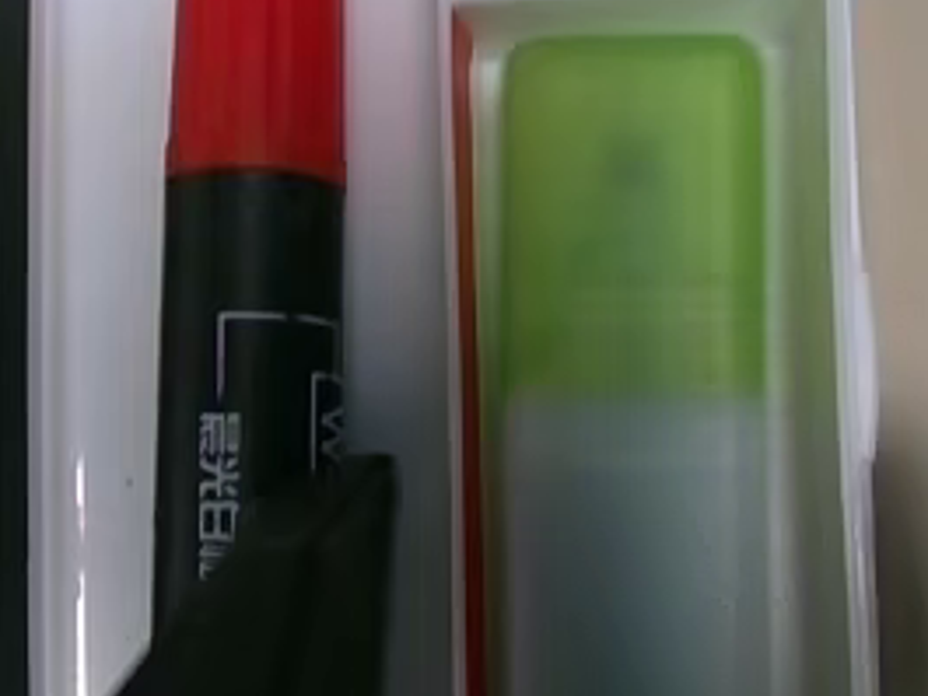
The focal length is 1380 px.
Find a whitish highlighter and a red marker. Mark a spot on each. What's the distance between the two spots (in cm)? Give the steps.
Whitish highlighter: pixel (632, 477), depth ≈ 12.9 cm
Red marker: pixel (253, 92), depth ≈ 13.3 cm
Offset across the image ≈ 5.2 cm
Depth offset = 13.3 − 12.9 = 0.4 cm
Distance = √(offset across the image² + depth offset²) = √(5.2² + 0.4²) = 5.2 cm
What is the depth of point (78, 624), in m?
0.138
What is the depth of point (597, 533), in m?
0.129
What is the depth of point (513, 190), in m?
0.133
